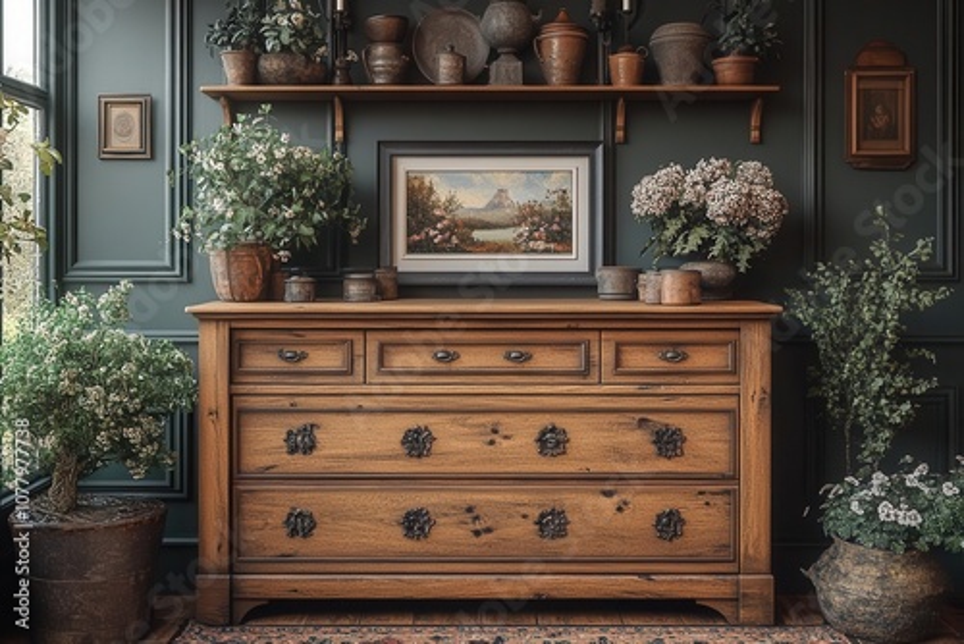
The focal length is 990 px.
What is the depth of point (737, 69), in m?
4.133
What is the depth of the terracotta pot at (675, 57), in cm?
415.6
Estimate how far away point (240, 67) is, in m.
4.156
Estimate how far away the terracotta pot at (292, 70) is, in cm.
415.6
